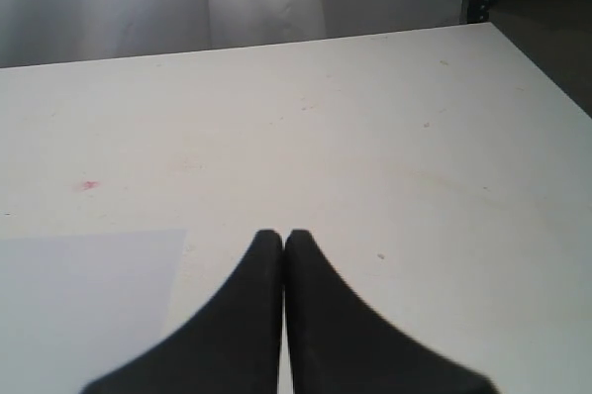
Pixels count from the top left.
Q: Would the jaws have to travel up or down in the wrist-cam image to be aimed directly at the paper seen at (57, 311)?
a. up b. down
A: b. down
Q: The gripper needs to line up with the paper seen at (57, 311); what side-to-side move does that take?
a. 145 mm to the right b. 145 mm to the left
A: b. 145 mm to the left
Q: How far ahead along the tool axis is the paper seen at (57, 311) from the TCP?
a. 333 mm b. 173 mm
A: b. 173 mm
